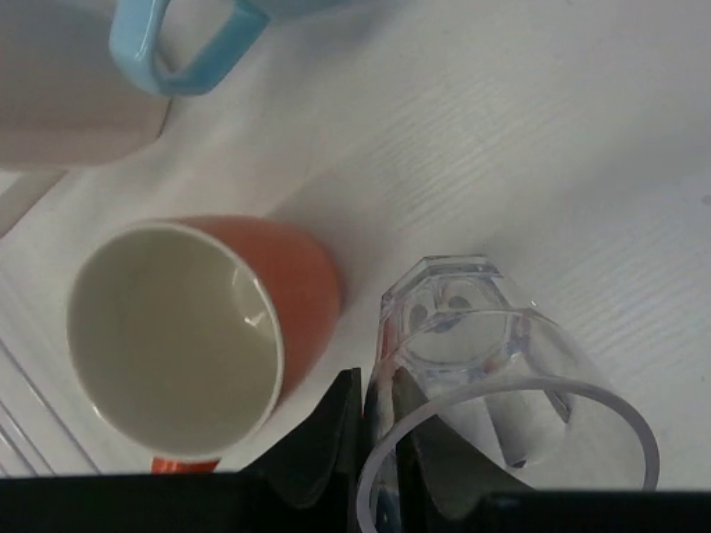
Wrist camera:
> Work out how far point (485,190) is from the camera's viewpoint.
0.248 m.
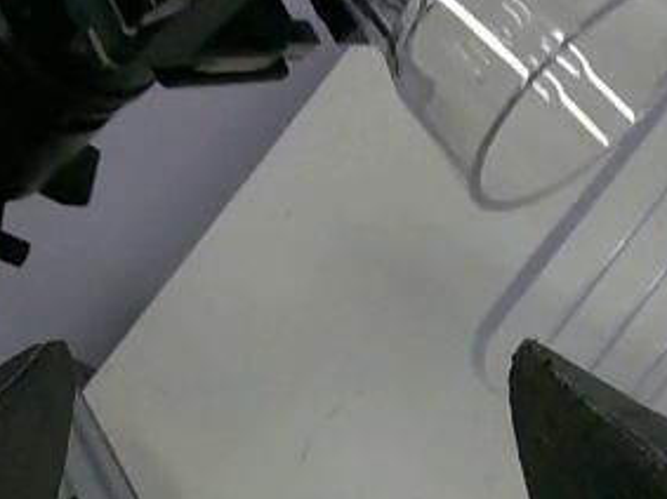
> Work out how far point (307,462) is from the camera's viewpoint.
0.582 m.
